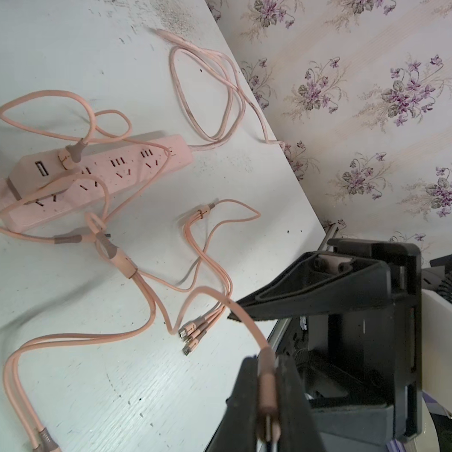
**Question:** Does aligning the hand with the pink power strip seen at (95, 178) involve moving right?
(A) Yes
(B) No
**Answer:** B

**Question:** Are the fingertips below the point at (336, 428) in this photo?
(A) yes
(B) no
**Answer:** B

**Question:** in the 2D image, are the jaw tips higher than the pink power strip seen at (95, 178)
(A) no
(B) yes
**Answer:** A

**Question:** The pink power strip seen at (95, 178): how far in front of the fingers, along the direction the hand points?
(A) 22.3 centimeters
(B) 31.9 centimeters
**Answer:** A

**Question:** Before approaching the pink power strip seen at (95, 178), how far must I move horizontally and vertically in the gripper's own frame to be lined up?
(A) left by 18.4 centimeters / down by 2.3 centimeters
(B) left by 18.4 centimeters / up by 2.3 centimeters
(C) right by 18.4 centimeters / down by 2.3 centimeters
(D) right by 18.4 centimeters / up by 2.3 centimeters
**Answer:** A

